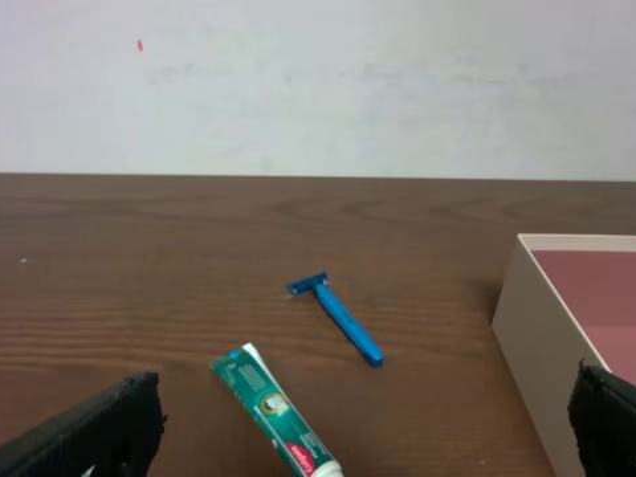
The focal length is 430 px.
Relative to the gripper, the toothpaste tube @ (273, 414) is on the left.
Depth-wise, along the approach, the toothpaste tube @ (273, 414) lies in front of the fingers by 12 centimeters.
